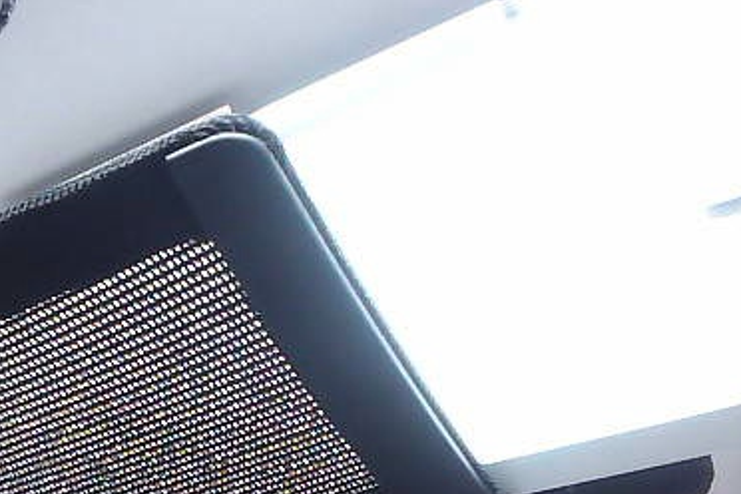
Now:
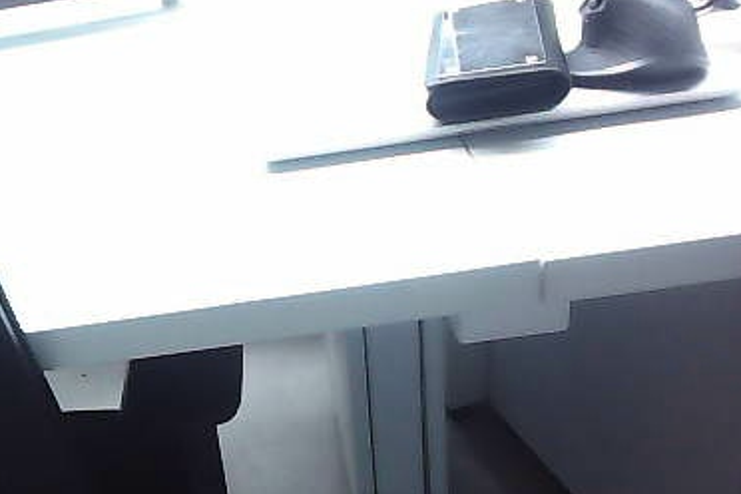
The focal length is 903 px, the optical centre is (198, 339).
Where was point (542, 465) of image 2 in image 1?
out of view
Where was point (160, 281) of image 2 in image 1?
[616, 387]
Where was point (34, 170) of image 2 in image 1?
[427, 257]
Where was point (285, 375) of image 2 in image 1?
hidden
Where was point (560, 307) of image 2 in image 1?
out of view
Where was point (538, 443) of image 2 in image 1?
out of view
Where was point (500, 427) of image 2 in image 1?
out of view
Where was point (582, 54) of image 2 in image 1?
out of view
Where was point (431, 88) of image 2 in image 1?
out of view
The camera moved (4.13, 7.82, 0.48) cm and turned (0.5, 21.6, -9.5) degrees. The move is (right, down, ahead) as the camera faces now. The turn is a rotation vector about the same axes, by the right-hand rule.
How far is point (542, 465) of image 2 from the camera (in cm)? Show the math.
Same point in image 1: out of view, so can't triangulate
Depth by eye ≈ 148.2 cm
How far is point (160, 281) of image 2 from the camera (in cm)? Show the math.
Same point in image 1: (616, 387)
Lens distortion: small
Without the rotation = (616, 387) rotated by (-0.5, -21.6, 9.5) degrees = (238, 426)
Disparity in y = 426 - 281 = 145 px
Pixels from centre = 426 - 339 = 87 px
Depth = (focal length · move down - pixels from centre · move ahead) / disparity = (903 · 7.82 - 87 · 0.48) / 145 = (7061.46 - 41.76) / 145 = 7019.7 / 145 = 48.4 cm
